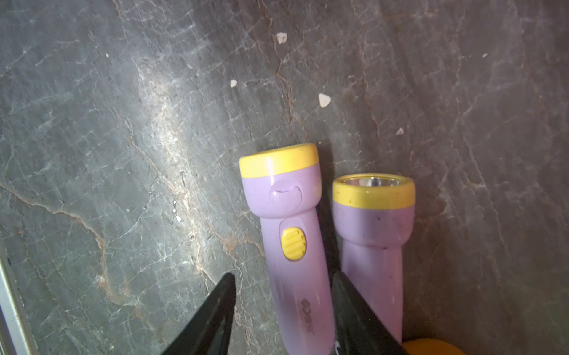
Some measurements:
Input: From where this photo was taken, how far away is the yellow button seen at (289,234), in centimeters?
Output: 10.5
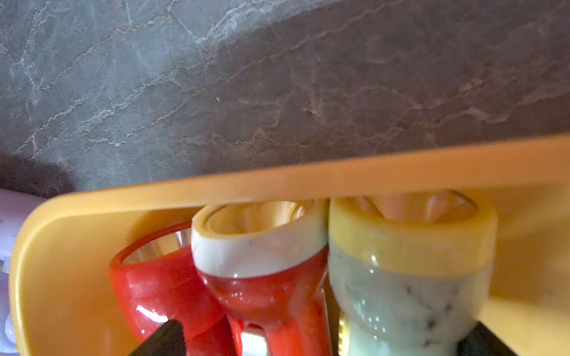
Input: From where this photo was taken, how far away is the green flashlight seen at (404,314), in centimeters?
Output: 7.1
